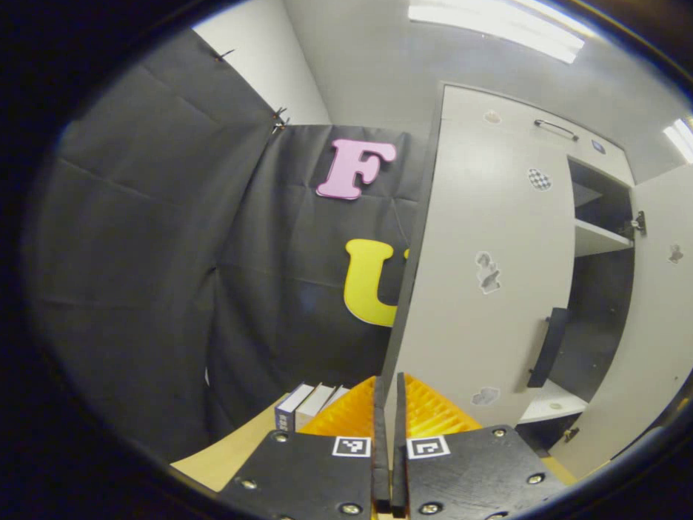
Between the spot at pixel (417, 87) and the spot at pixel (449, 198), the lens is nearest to the spot at pixel (449, 198).
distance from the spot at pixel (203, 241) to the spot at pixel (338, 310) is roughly 0.601 metres
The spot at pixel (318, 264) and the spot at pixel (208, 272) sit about 0.459 metres from each other.
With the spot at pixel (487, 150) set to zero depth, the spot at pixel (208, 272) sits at 0.537 metres.
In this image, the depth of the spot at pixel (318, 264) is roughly 0.890 metres.
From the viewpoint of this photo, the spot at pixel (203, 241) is 0.796 metres away.
